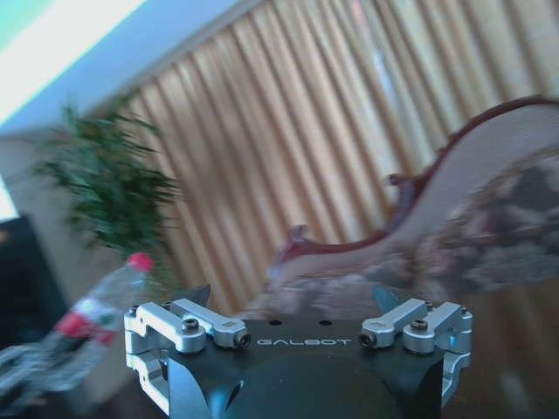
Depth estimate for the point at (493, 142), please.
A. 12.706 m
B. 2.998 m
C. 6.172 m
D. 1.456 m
D. 1.456 m

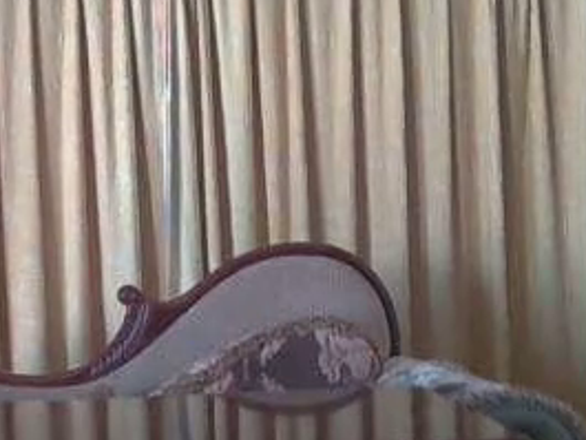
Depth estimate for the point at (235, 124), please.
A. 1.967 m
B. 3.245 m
B. 3.245 m

